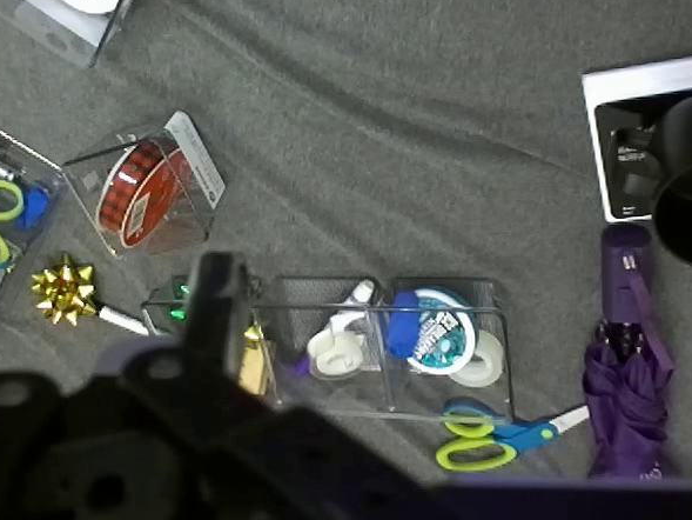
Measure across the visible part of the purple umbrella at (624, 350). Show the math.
True size ≈ 6.6 cm
Endpoints: (586, 349), (667, 352)
Size in the image = √((667 - 586)² + (352 - 349)²) = 81 px
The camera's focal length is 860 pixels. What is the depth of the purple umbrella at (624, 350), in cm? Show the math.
Depth = focal length × true size / size in the image = 860 × 6.6 / 81 = 70.1 cm
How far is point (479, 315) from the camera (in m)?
0.770
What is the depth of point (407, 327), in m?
0.774
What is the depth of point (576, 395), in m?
0.808
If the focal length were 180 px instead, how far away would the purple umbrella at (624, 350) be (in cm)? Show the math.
Depth = focal length × true size / size in the image = 180 × 6.6 / 81 = 14.7 cm
